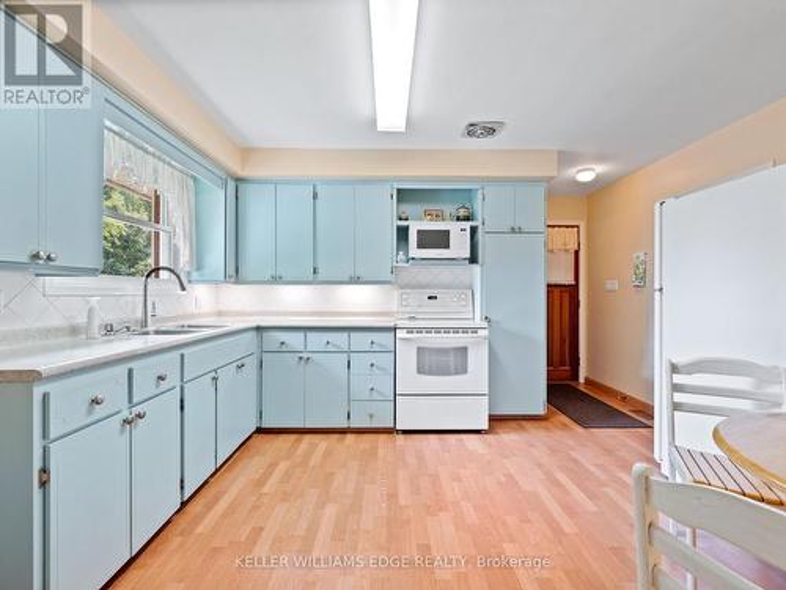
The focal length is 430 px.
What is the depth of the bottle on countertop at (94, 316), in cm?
217.2
